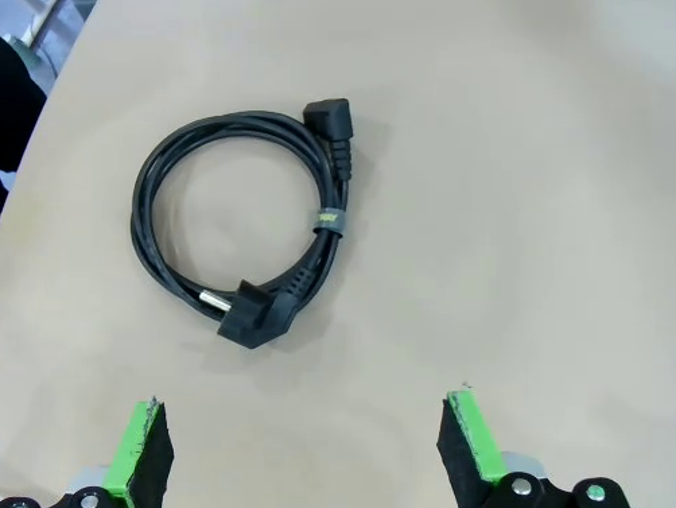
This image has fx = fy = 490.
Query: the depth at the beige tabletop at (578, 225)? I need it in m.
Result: Roughly 0.303 m from the viewpoint.
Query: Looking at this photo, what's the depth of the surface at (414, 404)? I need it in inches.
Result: Its depth is about 11.4 in.
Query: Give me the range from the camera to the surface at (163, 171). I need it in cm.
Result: The surface at (163, 171) sits about 32.8 cm away.
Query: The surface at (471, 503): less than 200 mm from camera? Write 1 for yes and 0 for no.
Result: 1
